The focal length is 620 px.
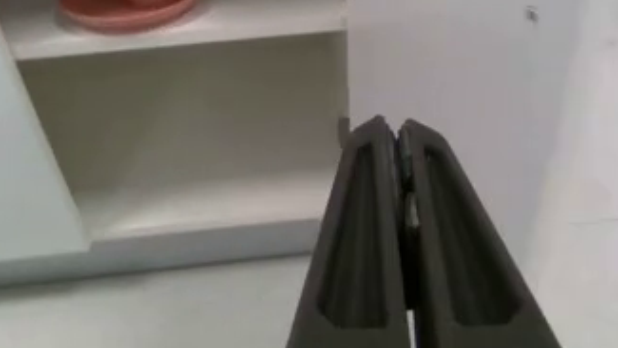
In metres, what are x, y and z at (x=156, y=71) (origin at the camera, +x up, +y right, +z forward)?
(0.180, -0.264, 1.108)

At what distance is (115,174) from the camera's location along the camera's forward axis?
3.156ft

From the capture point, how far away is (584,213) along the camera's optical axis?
99.1 centimetres

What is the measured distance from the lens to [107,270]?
979mm

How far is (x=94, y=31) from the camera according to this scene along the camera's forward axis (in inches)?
28.63

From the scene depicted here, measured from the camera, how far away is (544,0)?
31.5 centimetres

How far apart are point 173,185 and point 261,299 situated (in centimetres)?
21.3

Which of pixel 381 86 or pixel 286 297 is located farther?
pixel 286 297

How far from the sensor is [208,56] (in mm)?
1123

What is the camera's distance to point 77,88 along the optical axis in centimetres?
109.6

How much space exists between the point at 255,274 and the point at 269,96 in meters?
0.299

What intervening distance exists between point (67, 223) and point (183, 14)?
33.1cm

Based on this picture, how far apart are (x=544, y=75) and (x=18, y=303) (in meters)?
0.873

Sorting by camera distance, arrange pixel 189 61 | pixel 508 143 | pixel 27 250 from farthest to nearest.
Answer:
pixel 189 61 > pixel 27 250 > pixel 508 143

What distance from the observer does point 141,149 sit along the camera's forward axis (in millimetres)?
993

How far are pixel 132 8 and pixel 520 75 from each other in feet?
1.700

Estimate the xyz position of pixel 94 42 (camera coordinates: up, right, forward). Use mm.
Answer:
(147, -239, 712)

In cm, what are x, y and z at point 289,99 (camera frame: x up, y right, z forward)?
(12.2, -2.8, 103.6)

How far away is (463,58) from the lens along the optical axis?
0.429 m

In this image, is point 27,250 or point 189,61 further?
point 189,61

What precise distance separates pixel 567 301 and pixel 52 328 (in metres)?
0.743

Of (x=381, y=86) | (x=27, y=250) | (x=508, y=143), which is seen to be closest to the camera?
(x=508, y=143)
